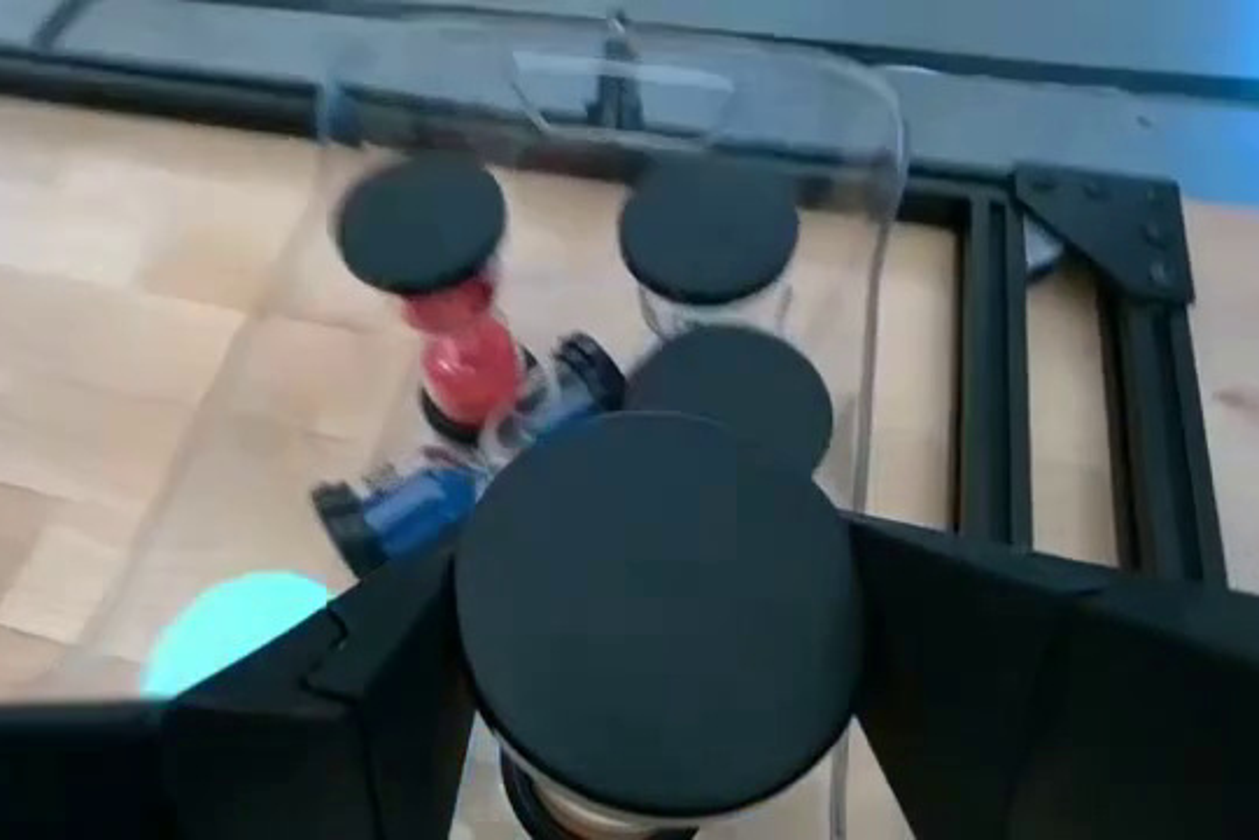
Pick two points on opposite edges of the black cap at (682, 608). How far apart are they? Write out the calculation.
Actual size: about 4.5 cm
Opposite edges: (473, 679), (849, 553)
Size in pixels = sqrt((849 - 473)^2 + (679 - 553)^2) = 397 px
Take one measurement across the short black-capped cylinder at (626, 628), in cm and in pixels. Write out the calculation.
Actual size: about 4.4 cm
Opposite edges: (464, 658), (856, 586)
Size in pixels = sqrt((856 - 464)^2 + (658 - 586)^2) = 399 px
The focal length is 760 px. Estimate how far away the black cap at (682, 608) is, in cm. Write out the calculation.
Depth = focal length * actual size / size in pixels = 760 * 4.5 / 397 = 8.6 cm
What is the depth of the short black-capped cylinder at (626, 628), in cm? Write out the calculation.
Depth = focal length * actual size / size in pixels = 760 * 4.4 / 399 = 8.4 cm
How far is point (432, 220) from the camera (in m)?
0.198
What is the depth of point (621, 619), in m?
0.082
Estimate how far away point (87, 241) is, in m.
0.343
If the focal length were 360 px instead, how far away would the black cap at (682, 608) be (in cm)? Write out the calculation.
Depth = focal length * actual size / size in pixels = 360 * 4.5 / 397 = 4.1 cm
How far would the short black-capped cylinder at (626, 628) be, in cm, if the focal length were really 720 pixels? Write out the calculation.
Depth = focal length * actual size / size in pixels = 720 * 4.4 / 399 = 7.9 cm
